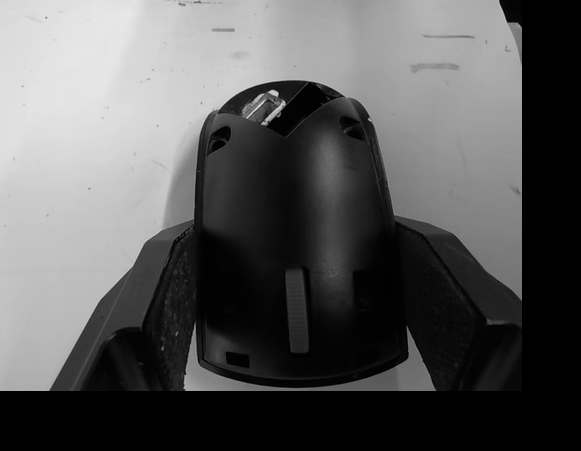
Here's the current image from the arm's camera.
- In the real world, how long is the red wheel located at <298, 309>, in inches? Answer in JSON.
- {"answer_in": 0.8}
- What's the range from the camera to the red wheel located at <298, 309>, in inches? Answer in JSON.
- {"answer_in": 2.9}
